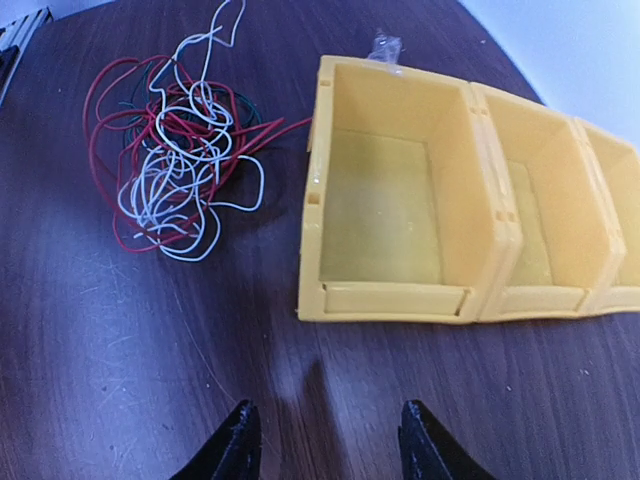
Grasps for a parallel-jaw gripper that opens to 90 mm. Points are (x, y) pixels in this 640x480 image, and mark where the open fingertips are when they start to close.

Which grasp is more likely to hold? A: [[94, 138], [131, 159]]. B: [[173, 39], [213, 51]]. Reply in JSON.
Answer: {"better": "A", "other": "misses"}

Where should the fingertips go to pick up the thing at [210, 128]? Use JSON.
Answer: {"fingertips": [[132, 139], [216, 105]]}

